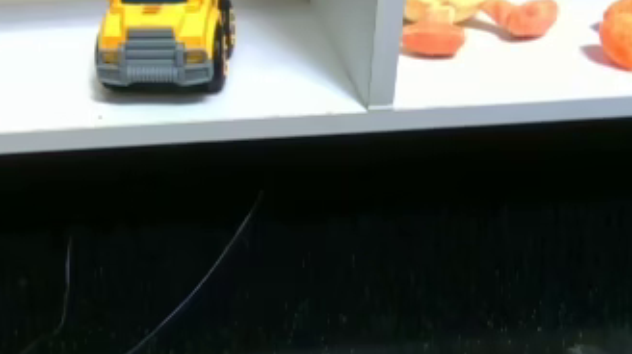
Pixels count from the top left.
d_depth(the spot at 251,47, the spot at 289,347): 6.8cm
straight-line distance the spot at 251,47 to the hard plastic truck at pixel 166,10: 8.9cm
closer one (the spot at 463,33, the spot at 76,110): the spot at 76,110
